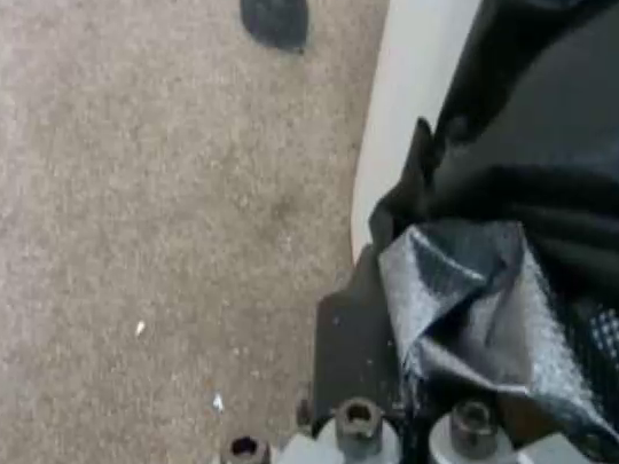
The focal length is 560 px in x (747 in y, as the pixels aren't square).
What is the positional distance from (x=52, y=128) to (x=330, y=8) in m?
0.200

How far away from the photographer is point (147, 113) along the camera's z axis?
361 millimetres

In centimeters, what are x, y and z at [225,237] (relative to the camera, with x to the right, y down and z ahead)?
(-5.0, 0.3, 33.8)

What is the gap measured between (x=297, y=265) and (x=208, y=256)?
0.053m

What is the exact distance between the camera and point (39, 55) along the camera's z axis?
0.365m

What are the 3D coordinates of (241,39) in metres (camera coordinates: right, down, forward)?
(-0.046, -0.098, 0.393)

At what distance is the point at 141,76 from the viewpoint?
1.217 feet

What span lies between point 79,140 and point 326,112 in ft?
0.511

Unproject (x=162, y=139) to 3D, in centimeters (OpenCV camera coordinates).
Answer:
(-9.1, -4.3, 35.6)

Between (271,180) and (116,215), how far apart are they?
0.308ft

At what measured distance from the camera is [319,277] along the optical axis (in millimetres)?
338

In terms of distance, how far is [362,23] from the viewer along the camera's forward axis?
0.416 m

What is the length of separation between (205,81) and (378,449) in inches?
12.04

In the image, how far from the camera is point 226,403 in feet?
0.998

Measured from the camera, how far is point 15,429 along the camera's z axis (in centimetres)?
28.6

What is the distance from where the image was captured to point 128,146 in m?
0.351

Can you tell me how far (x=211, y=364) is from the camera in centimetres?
31.0

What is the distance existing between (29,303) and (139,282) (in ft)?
0.191
